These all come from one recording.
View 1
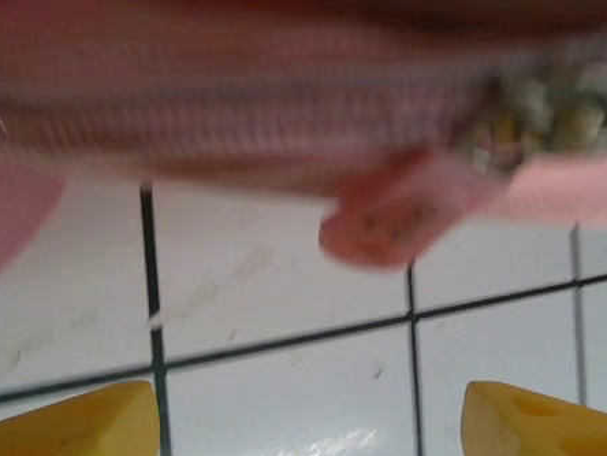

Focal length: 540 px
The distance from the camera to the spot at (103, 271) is 162 mm.
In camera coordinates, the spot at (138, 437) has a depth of 83 mm.
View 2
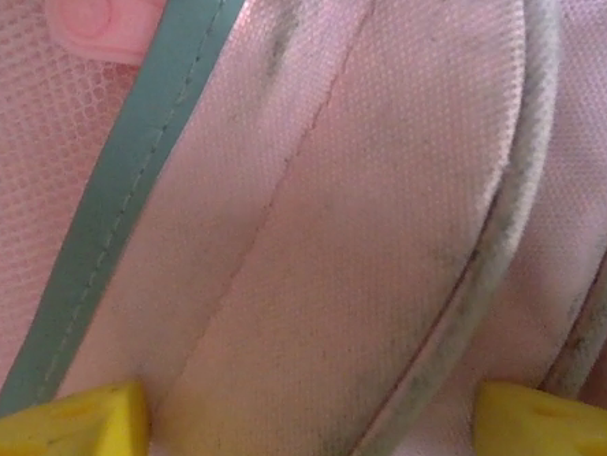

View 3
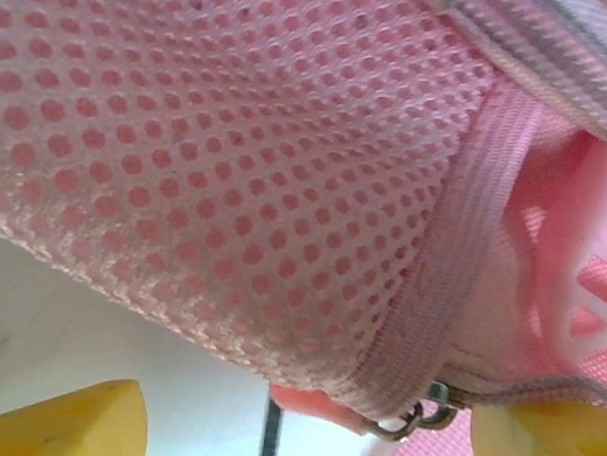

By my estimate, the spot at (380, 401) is 79 mm from the camera.
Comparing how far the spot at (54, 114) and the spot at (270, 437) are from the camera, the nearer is the spot at (54, 114).
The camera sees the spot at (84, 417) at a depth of 77 mm.
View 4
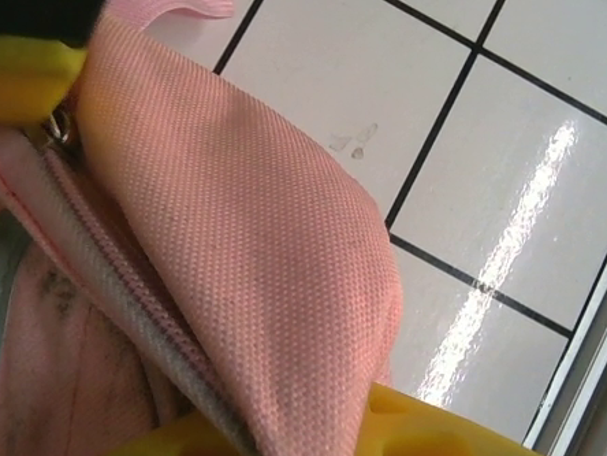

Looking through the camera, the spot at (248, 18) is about 244 mm away.
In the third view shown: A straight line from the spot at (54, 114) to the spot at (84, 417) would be 42 mm long.
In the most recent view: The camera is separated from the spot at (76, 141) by 78 mm.
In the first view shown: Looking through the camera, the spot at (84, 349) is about 160 mm away.
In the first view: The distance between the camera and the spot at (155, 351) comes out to 170 mm.
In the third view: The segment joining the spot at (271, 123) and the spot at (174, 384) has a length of 64 mm.
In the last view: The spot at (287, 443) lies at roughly 61 mm from the camera.
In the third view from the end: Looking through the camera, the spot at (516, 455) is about 79 mm away.
